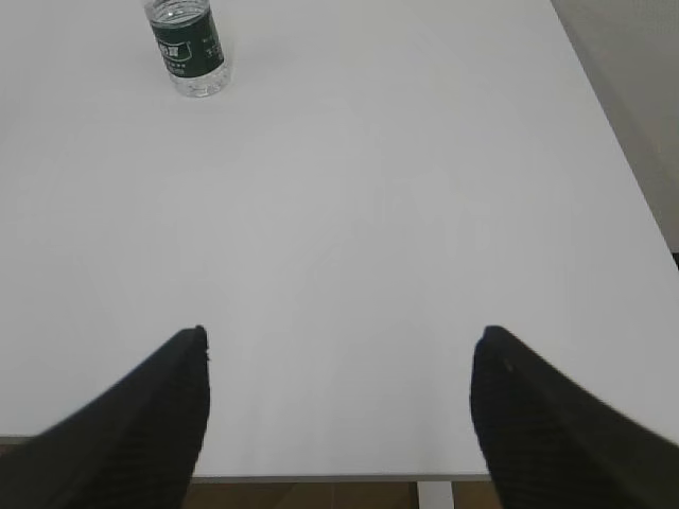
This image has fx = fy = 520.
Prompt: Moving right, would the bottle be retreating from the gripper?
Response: no

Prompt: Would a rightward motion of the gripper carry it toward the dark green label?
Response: no

